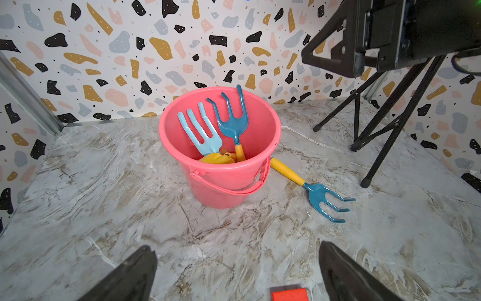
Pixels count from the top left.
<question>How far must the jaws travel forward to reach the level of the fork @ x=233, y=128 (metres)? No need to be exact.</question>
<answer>0.30 metres more.</answer>
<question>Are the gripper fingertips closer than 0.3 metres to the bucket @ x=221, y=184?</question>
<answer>Yes</answer>
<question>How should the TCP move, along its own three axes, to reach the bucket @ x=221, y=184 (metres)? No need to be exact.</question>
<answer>The gripper should go 0.03 metres to the left, 0.07 metres down and 0.16 metres forward.</answer>
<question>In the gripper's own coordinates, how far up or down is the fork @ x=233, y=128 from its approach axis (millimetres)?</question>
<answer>The up/down move of the end effector in its own frame that lines it up with the fork @ x=233, y=128 is 29 millimetres down.</answer>
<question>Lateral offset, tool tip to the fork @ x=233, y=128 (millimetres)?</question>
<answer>Approximately 10 millimetres to the left.</answer>
